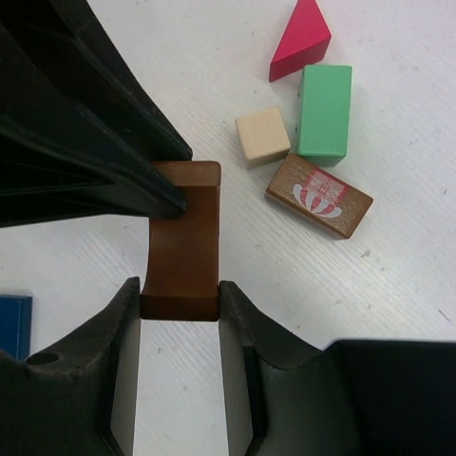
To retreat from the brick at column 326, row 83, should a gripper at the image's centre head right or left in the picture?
Left

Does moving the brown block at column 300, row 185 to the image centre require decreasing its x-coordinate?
Yes

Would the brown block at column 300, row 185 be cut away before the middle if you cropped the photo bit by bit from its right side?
Yes

